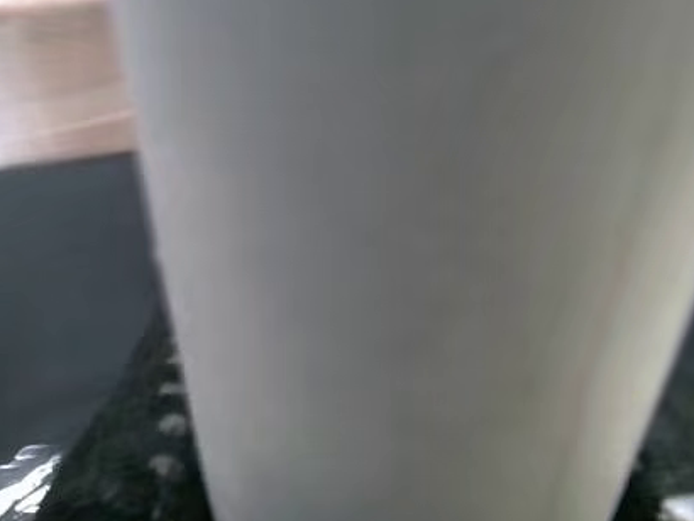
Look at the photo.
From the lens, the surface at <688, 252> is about 0.05 metres away.
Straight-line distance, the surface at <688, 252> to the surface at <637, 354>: 0.01 metres.
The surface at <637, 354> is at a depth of 0.06 metres.
